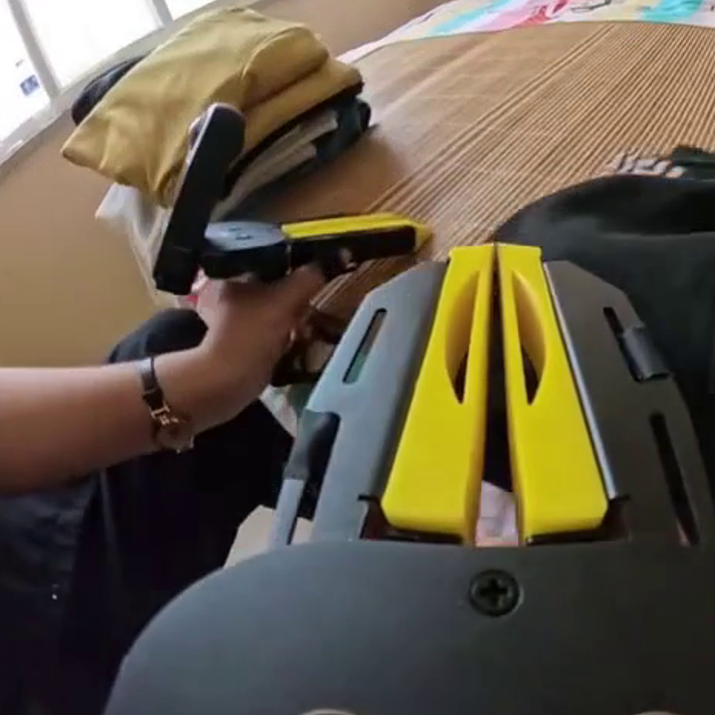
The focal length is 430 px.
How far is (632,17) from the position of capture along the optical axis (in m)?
0.682

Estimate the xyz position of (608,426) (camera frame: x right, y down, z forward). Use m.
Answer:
(0.042, 0.014, 0.067)

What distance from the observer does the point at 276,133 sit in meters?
0.567

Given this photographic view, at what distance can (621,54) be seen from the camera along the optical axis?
1.973ft

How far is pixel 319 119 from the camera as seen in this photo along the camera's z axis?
60.0 cm

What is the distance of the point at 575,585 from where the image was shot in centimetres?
4.8

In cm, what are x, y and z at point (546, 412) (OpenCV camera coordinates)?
(3.3, 1.1, 7.2)

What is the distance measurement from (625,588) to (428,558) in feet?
0.085

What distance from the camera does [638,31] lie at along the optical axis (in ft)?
2.062

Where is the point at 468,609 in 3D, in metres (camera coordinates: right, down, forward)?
(0.012, 0.032, 0.050)

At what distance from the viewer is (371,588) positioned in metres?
0.055

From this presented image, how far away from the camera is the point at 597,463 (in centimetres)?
6.3

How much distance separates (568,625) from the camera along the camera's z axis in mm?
45
